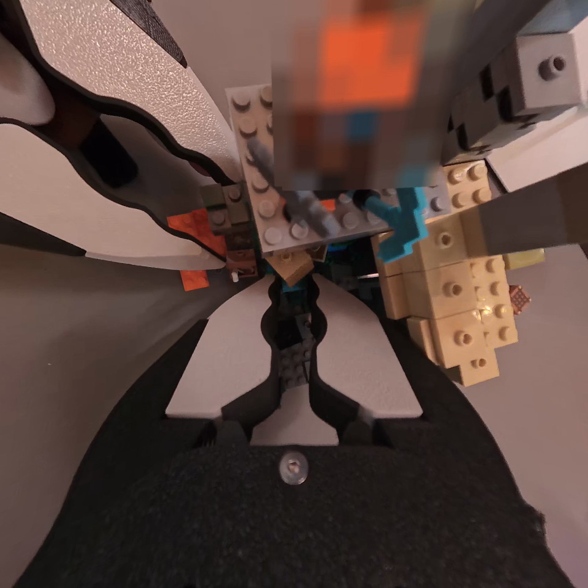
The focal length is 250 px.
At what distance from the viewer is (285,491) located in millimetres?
46

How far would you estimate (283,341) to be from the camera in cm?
15.4

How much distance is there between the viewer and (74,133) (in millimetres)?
103

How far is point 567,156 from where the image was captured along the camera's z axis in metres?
0.20

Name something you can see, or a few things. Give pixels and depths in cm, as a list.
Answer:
- grey plate [246,114]: 7.2 cm
- tan brick [292,265]: 11.1 cm

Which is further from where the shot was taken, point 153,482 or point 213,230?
point 213,230

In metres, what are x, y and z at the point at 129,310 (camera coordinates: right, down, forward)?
(-0.104, 0.010, 0.156)

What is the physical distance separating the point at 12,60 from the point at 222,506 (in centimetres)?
14.4

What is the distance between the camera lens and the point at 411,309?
8.9cm

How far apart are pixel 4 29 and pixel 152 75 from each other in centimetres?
4.4

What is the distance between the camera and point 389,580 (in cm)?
3.7

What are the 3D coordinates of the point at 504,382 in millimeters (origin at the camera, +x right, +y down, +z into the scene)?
(170, 72, 199)

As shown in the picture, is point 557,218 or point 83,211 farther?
point 83,211

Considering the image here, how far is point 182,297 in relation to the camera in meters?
0.16

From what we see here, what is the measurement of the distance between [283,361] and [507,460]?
0.21 meters

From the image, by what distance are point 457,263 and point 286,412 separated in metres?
0.14

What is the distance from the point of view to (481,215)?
7.3 centimetres

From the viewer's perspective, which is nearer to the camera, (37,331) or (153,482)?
(153,482)
